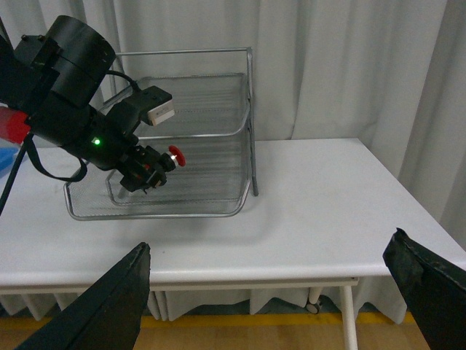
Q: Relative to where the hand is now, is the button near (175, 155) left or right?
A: left
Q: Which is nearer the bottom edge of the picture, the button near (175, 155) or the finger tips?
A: the finger tips
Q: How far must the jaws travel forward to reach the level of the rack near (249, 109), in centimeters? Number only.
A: 40.9
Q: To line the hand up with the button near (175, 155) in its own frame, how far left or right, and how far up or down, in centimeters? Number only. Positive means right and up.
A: (-9.1, -11.0)
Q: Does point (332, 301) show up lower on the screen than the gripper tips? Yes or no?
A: yes
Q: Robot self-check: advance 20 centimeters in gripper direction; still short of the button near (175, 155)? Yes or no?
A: yes
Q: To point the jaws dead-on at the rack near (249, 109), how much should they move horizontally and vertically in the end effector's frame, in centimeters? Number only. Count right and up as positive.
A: (1.8, -7.5)
